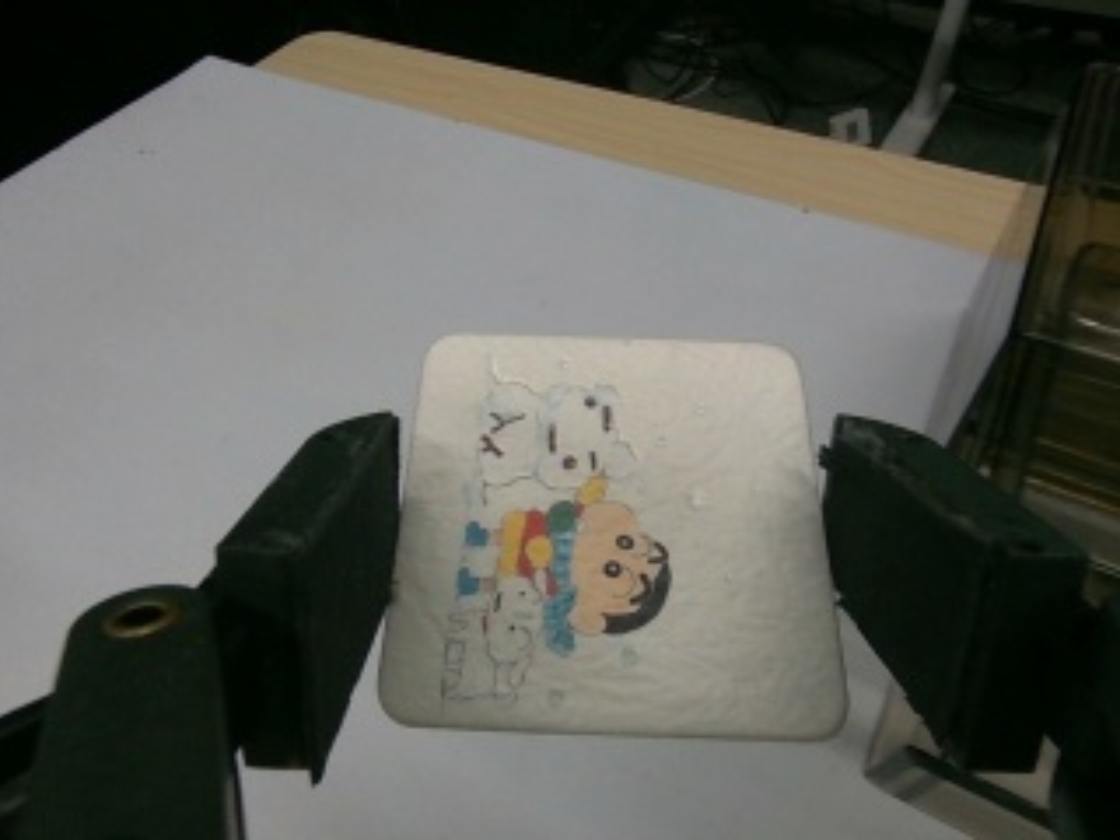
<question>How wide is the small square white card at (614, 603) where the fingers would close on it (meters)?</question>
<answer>0.050 meters wide.</answer>
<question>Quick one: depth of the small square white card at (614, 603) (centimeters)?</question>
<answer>8.6 centimeters or so.</answer>
